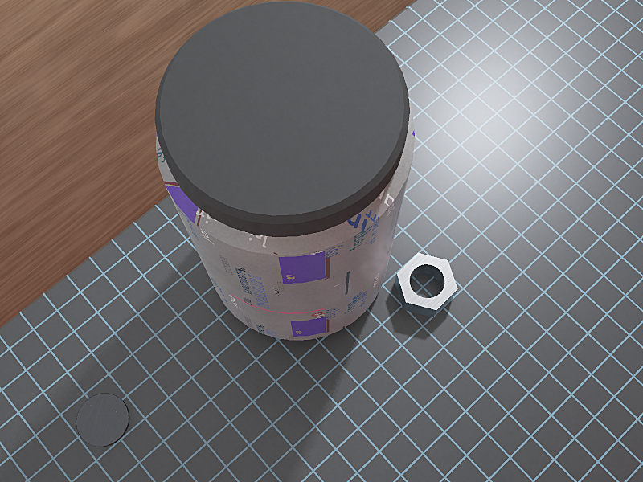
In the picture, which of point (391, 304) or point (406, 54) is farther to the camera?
point (406, 54)

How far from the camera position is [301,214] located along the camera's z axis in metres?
0.226

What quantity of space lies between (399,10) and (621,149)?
65.9 centimetres

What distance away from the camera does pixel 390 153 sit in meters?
0.232

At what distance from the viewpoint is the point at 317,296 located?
11.47 inches

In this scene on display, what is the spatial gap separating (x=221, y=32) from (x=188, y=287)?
15.8 centimetres

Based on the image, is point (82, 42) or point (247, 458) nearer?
point (247, 458)

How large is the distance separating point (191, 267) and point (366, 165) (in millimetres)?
169

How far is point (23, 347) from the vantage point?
36.3cm

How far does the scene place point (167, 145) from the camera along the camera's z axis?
23.4cm

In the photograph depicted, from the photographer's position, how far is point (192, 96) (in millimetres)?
240

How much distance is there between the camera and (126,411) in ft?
1.148

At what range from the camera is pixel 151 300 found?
1.216 ft

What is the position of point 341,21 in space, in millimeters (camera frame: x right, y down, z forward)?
(7, -73, 249)

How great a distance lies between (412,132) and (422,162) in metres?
0.141

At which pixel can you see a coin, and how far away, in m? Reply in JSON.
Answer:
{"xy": [103, 420], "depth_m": 0.349}

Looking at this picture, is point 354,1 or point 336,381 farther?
point 354,1

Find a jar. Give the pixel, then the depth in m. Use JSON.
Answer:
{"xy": [288, 161], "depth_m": 0.232}

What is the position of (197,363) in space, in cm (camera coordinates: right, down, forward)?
(-5.9, 5.9, 36.0)
